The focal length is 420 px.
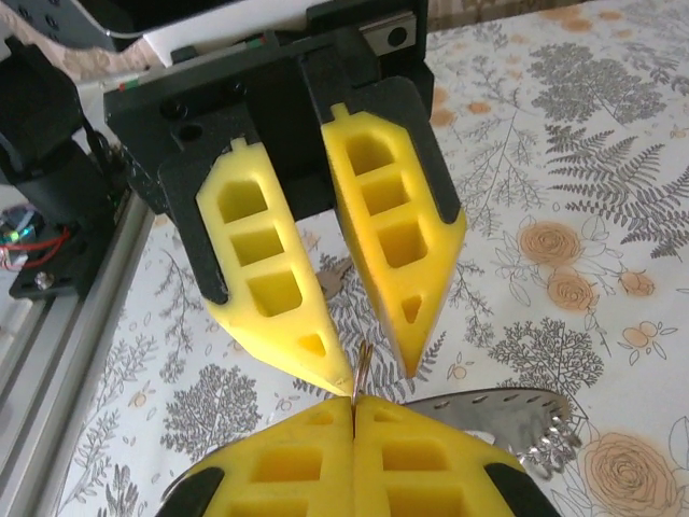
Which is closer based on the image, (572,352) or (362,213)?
(362,213)

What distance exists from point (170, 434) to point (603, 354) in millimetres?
259

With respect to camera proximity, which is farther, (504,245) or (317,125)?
(504,245)

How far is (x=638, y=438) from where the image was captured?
0.682 feet

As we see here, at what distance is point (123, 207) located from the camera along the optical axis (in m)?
0.399

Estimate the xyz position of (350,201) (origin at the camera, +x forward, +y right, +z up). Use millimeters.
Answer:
(99, 1, 13)

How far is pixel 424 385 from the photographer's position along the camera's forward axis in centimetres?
24.5

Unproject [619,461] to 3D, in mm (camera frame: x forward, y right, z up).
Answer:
(203, 133, -99)

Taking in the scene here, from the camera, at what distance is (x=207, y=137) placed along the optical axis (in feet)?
0.348

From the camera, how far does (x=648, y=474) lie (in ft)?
0.649

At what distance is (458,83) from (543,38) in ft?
0.406

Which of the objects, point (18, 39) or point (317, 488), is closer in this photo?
point (317, 488)

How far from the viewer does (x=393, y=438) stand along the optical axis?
71mm

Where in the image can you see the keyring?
(361,375)

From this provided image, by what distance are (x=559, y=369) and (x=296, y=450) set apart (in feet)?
0.693

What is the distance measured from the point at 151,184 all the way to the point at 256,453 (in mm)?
92

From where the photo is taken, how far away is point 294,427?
3.01 inches

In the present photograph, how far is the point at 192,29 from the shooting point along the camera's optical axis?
0.111 m
